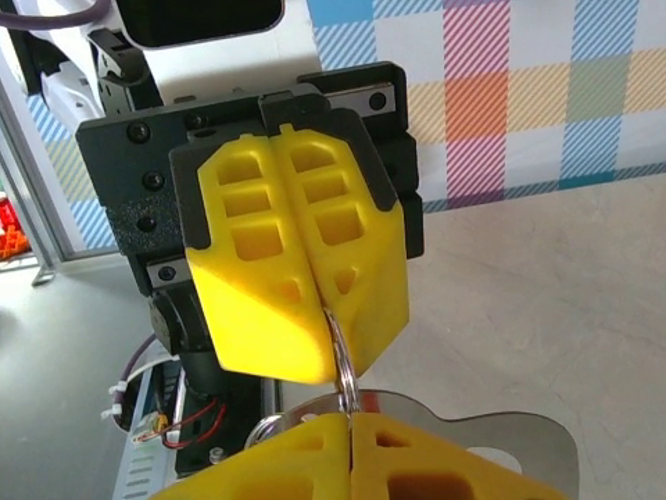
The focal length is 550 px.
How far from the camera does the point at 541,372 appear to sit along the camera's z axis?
47.3cm

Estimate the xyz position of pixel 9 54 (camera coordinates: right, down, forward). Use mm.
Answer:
(-275, -166, 461)

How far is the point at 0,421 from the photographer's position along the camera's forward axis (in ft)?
1.652

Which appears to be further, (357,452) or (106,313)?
(106,313)

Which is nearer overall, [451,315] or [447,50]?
[451,315]

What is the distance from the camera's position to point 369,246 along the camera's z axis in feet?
0.385

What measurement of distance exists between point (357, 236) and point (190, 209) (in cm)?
3.9

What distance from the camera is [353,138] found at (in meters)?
0.143

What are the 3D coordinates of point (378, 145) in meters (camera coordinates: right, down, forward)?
(0.015, -0.035, 0.181)

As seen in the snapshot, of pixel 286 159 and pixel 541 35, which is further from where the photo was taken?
pixel 541 35

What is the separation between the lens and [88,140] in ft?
0.492

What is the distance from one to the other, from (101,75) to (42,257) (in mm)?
527

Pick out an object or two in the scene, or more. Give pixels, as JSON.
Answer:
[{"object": "thin silver wire ring", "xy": [344, 371]}, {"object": "keyring", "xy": [514, 440]}]

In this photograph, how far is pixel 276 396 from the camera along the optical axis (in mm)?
486

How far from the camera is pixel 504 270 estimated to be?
60.7 cm

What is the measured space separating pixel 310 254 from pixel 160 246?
0.247ft

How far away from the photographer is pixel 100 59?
29.5 cm

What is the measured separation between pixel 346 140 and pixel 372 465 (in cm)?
9.0
